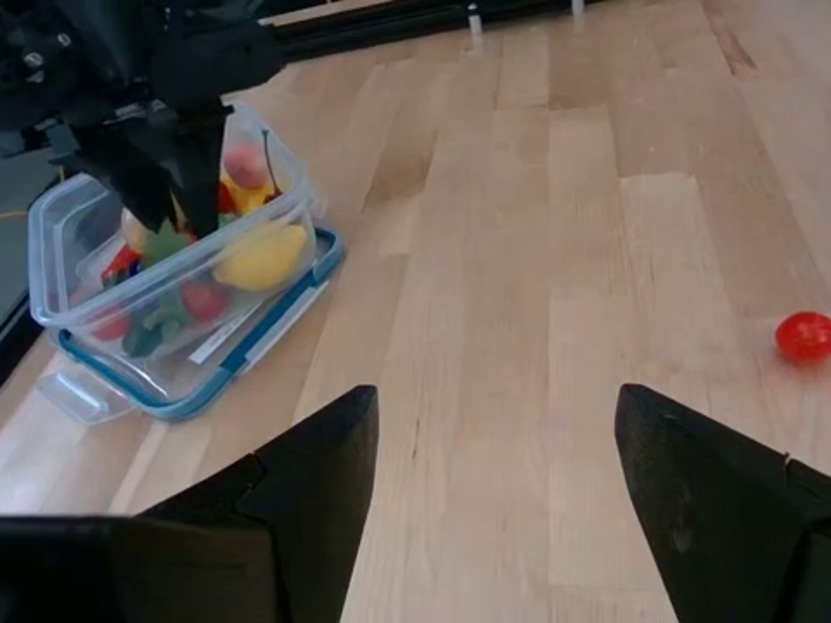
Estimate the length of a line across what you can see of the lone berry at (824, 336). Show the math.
Actual span ≈ 2.1 cm
Edge pixels: (824, 314), (824, 360)
Apparent span = 360 − 314 = 46 px
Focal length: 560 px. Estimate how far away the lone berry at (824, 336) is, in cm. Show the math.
Depth = focal length × actual span / apparent span = 560 × 2.1 / 46 = 25.6 cm
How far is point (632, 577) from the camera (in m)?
0.215
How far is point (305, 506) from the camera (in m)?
0.069
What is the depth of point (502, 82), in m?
0.505
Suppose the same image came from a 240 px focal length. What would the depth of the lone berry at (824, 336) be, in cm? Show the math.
Depth = focal length × actual span / apparent span = 240 × 2.1 / 46 = 11.0 cm
